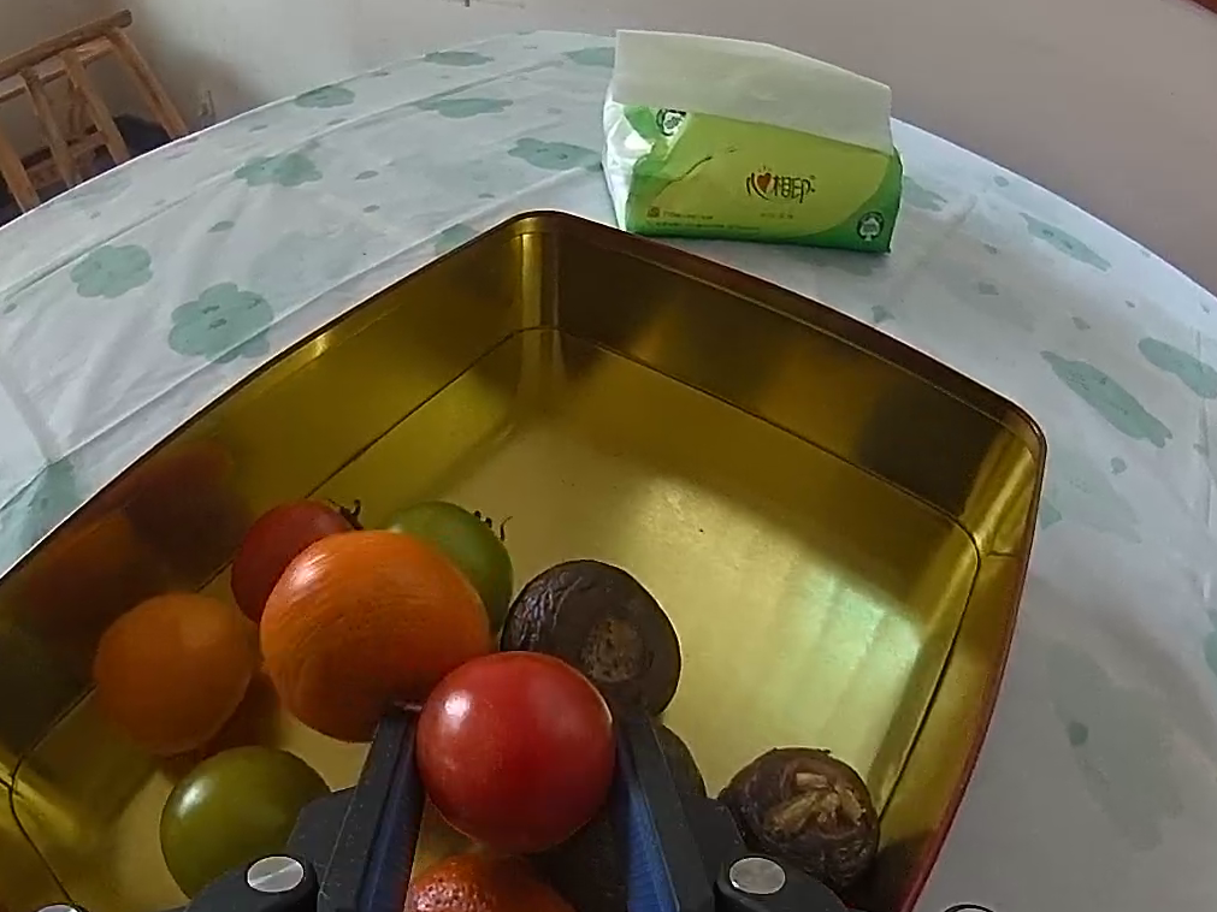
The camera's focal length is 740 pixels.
Suppose a laser rangefinder on the camera measures both. Which reflection returns sooner, the green tissue pack or the red tomato seen at (x=518, y=734)? the red tomato
Starting at the green tissue pack in the picture, which direction, left or right, leads horizontally to the red tomato seen at (x=518, y=734)? left
Which side of the red tomato seen at (x=518, y=734) would I tap, right or left as seen in the image, to move it closer to the green tissue pack? left
Photographed from the same distance, which would take up fewer pixels in the image, the red tomato seen at (x=518, y=734) or the green tissue pack? the red tomato
To bring the camera into contact with one of the red tomato seen at (x=518, y=734) or the green tissue pack, which needs less travel? the red tomato
Would a positive result for the width of the green tissue pack minus the width of the red tomato seen at (x=518, y=734) indicate a calculation mistake? no
